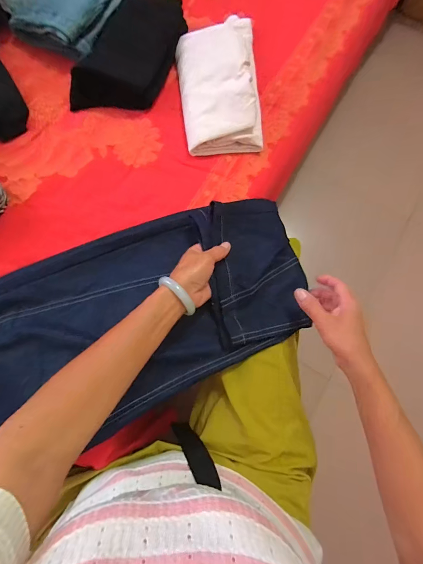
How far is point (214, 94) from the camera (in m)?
0.482
